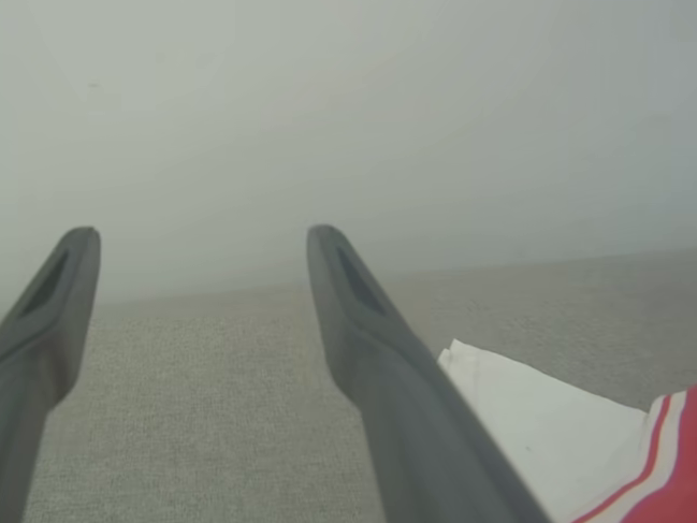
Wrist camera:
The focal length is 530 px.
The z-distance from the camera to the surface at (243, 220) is 62.3 centimeters.
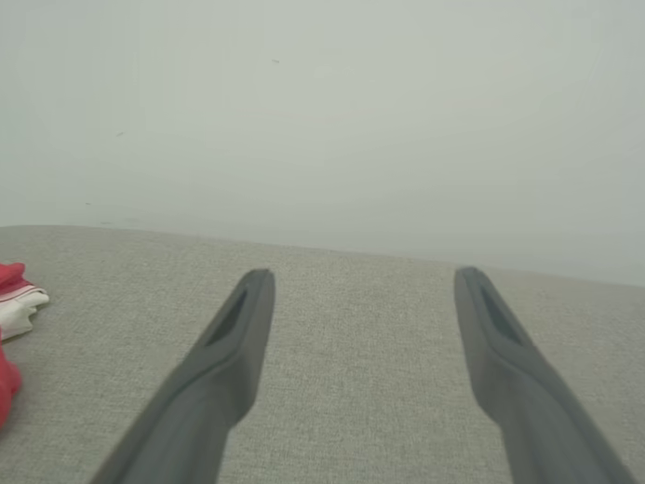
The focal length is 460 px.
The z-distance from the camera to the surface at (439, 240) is 67.1 centimeters.
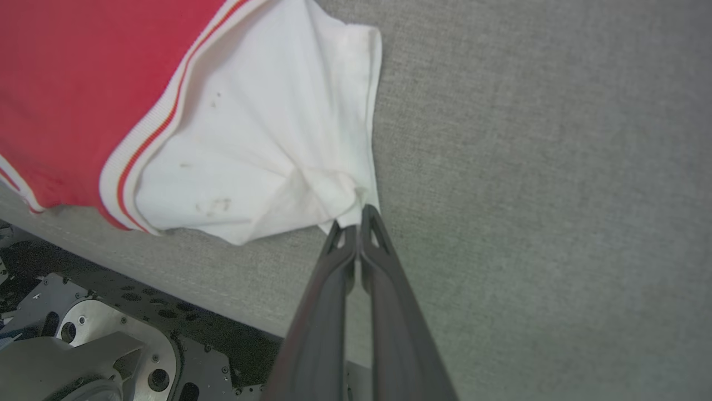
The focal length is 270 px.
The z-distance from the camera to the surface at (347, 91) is 13.1 centimeters.
